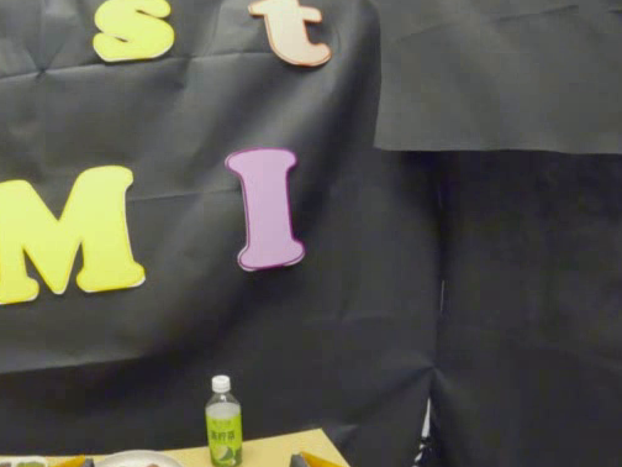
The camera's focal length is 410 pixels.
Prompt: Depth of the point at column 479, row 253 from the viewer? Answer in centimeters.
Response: about 92.9 centimeters

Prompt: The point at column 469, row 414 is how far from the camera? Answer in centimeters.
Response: about 88.9 centimeters

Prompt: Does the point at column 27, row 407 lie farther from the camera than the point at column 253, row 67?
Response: no

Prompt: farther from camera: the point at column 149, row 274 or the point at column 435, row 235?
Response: the point at column 435, row 235

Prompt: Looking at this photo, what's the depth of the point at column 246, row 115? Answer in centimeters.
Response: about 93.3 centimeters

